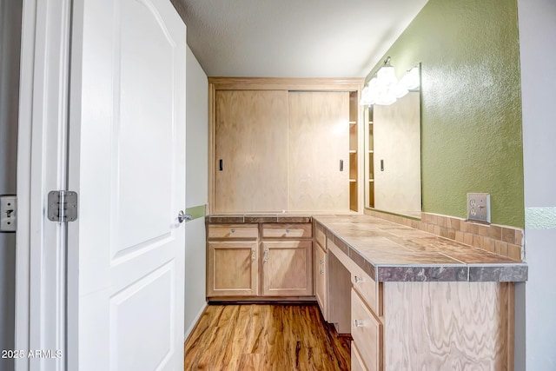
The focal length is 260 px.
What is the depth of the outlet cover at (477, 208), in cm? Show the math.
Endpoints: (478, 192), (478, 222)
Actual size ≈ 12.3 cm
Size in pixels = 222 − 192 = 30 px
Depth = focal length × actual size / size in pixels = 260 × 12.3 / 30 = 106.6 cm
